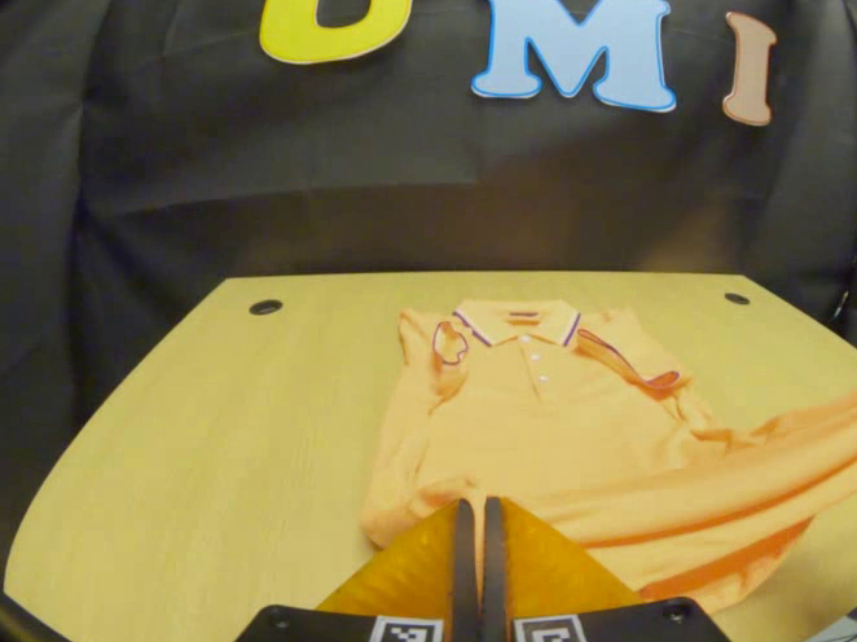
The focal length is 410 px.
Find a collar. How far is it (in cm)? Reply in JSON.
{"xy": [496, 317], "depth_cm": 61.4}
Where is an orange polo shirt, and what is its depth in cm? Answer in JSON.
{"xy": [548, 412], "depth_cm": 41.9}
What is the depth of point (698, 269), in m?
0.884
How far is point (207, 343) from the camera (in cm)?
51.6
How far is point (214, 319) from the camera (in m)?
0.591
